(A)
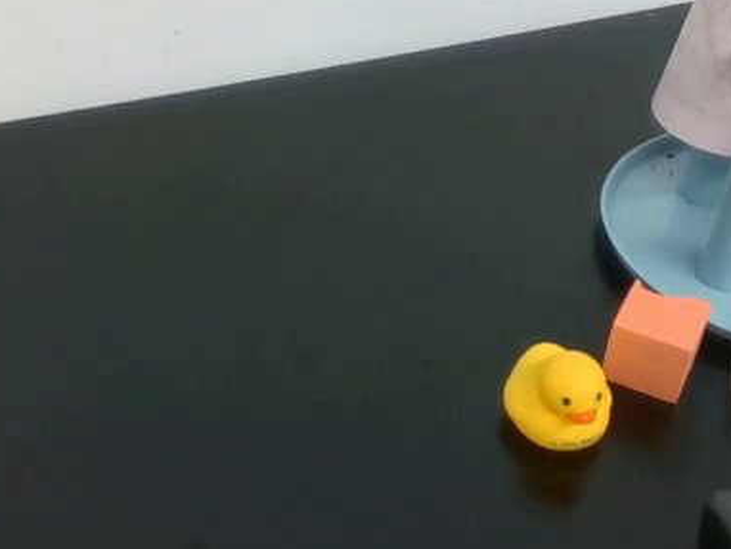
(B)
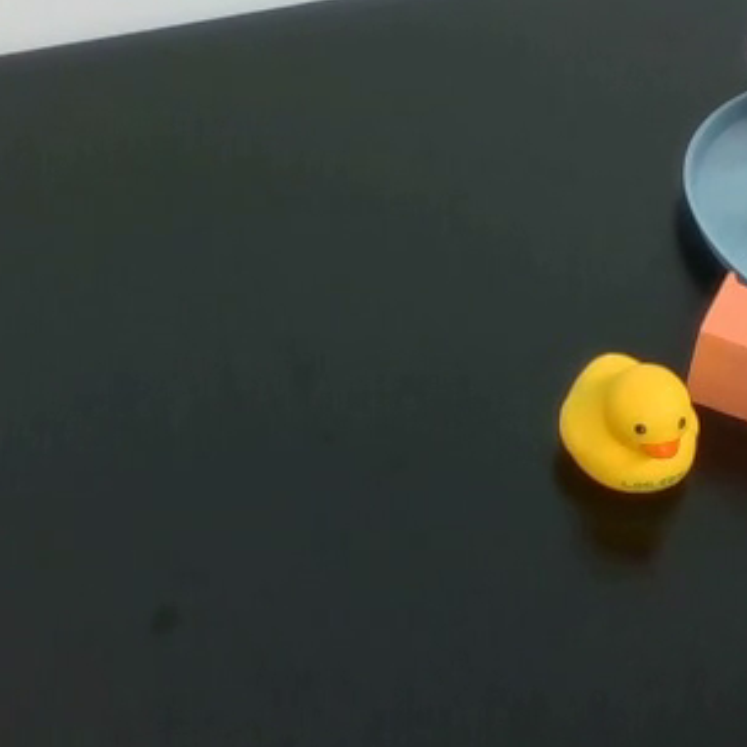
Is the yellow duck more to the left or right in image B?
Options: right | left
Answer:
right
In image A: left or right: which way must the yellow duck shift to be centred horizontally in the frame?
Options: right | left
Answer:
left
